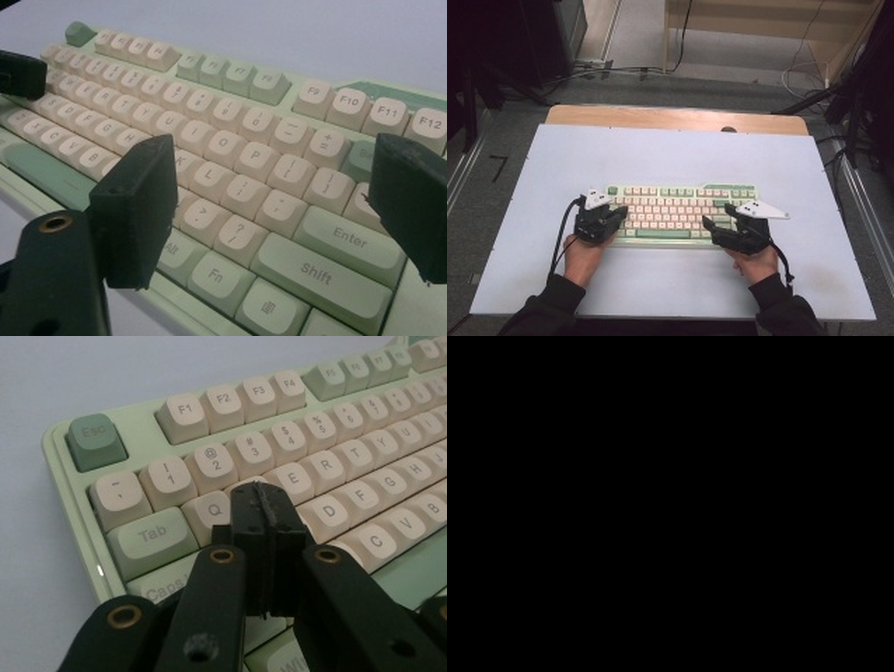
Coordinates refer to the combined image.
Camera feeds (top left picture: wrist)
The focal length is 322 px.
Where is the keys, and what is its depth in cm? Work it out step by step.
Location: (249, 172)
Edge pixels: (242, 153), (272, 169)
Apparent size = √((272 − 242)² + (169 − 153)²) = 34 px
Physical size ≈ 1.7 cm
Distance from the camera = focal length × physical size / apparent size = 322 × 1.7 / 34 = 16.1 cm
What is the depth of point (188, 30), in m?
0.304
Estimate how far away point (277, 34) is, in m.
0.276
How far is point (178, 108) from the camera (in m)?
0.186
